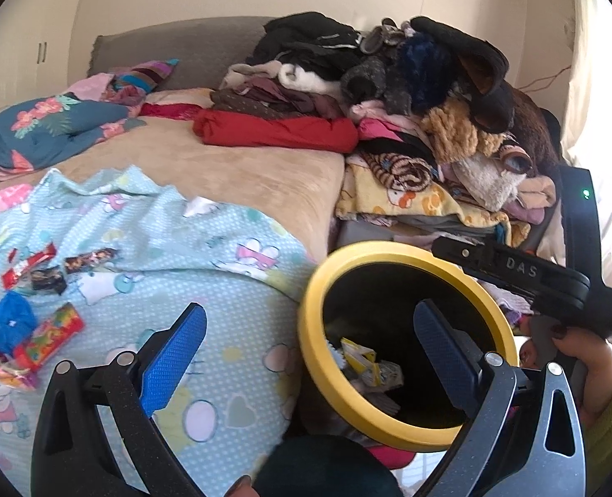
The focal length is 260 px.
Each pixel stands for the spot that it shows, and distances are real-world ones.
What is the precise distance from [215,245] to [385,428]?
0.850ft

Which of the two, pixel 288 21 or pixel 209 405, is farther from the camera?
pixel 288 21

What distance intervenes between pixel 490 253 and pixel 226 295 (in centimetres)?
23.7

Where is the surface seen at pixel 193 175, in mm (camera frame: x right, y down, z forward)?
(-241, -153, 490)

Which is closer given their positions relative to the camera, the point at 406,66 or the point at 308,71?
the point at 406,66

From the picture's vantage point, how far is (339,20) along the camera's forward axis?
1068mm

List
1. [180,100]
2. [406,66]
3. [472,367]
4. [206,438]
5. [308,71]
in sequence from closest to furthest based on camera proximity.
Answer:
[472,367] → [206,438] → [406,66] → [308,71] → [180,100]

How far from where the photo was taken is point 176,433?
5.22 inches

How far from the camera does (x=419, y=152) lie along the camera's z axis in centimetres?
73.5

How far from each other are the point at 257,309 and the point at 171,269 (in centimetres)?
10.8

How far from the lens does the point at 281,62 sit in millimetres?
768

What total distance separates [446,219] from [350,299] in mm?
623

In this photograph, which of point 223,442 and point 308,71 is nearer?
point 223,442

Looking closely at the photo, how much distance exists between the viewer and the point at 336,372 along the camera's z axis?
179mm

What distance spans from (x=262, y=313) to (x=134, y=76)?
62.59 inches

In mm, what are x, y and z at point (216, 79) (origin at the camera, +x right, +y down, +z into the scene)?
(-511, -950, 1149)

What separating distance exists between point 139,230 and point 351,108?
762 mm

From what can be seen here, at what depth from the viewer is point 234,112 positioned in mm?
688

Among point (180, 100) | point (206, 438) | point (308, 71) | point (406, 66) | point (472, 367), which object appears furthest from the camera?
point (180, 100)

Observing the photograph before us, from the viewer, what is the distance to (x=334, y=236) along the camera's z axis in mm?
889

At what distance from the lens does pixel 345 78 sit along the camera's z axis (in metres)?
0.698

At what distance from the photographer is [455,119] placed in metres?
0.611

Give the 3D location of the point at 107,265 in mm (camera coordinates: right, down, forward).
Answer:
(-236, 23, 236)
